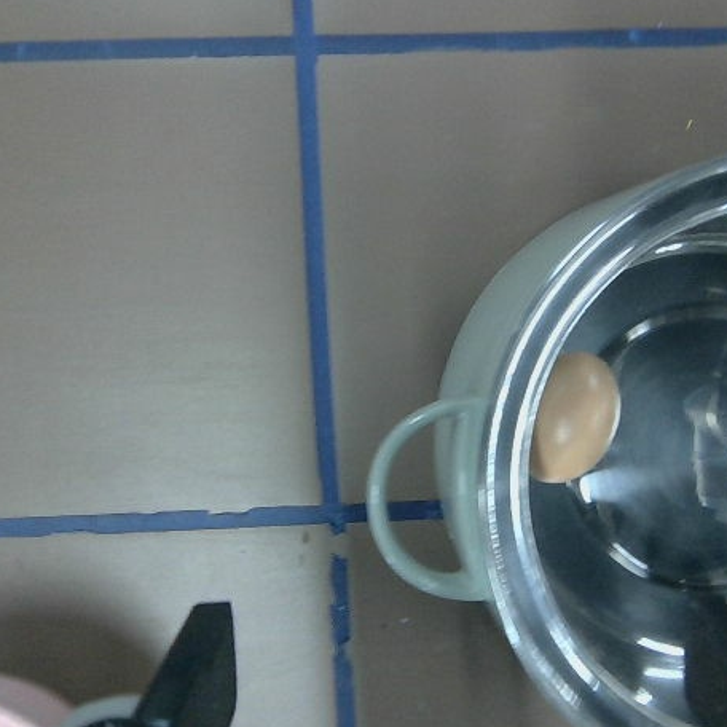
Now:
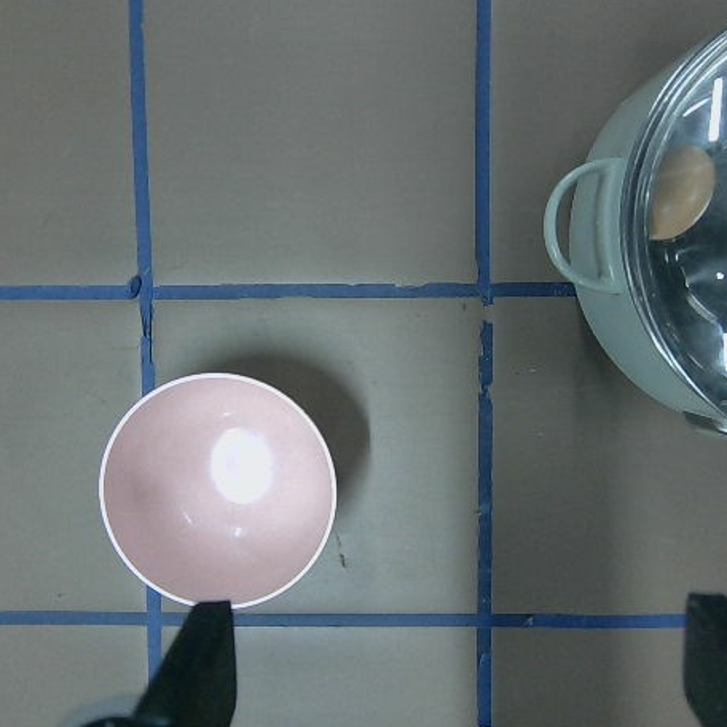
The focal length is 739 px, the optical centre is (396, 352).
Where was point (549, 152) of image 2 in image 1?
[411, 325]
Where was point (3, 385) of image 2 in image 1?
out of view
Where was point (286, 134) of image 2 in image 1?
[46, 312]
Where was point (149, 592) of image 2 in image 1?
out of view
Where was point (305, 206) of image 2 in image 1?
[78, 409]
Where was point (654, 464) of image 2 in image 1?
out of view
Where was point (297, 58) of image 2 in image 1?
[58, 207]
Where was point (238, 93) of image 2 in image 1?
out of view
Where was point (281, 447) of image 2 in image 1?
out of view
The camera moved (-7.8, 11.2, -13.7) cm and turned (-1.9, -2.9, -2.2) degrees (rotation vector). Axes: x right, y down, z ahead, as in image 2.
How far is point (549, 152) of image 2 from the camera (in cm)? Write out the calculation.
Match in image 1: (411, 325)
Lens distortion: small
Without the rotation = (411, 325) rotated by (1.9, 2.9, 2.2) degrees = (450, 302)
Parallax in y = 302 − 152 = 150 px
Pixels from centre = 302 − 352 = -50 px
Depth = (focal length × move down − pixels from centre × move ahead) ÷ parallax = (739 × 11.2 − (-50) × (-13.7)) ÷ 150 = (8276.8 − 685) ÷ 150 = 7591.8 ÷ 150 = 50.6 cm
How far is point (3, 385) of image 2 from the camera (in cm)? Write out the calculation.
Match in image 1: out of view, so can't triangulate
Depth by eye ≈ 53.1 cm
